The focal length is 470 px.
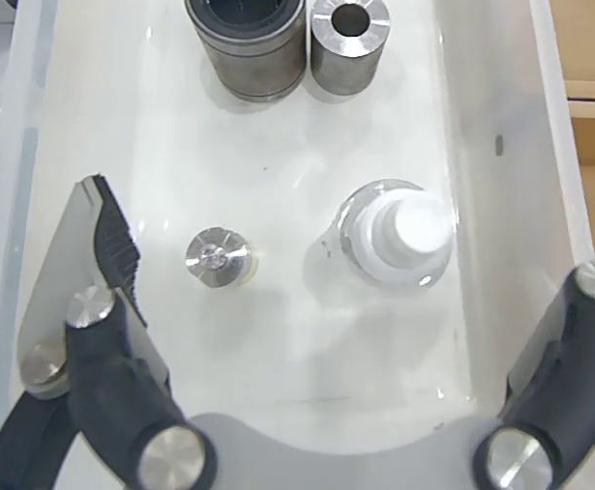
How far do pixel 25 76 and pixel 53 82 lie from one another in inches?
0.72

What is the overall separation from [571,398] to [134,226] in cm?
22.4

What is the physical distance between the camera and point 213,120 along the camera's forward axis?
25.4 centimetres

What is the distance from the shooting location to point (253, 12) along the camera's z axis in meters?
0.217

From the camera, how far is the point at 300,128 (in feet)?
0.829

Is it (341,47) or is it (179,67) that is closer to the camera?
(341,47)

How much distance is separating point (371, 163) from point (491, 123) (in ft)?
0.235

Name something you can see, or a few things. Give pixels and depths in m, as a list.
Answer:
- small silver stud [216,254]: 0.201 m

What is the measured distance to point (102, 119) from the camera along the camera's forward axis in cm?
25.3

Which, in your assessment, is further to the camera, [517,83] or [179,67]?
[179,67]

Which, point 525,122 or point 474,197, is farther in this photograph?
point 474,197

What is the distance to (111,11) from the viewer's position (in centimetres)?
25.2

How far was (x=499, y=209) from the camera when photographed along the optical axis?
0.659 ft

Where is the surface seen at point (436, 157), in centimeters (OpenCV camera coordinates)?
(7.6, -4.7, 24.9)

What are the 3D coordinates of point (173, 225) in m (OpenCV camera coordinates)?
(-0.064, -0.010, 0.252)

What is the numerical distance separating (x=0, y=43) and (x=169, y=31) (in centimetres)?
38.3

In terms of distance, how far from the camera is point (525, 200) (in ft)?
0.574

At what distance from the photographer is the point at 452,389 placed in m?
0.242
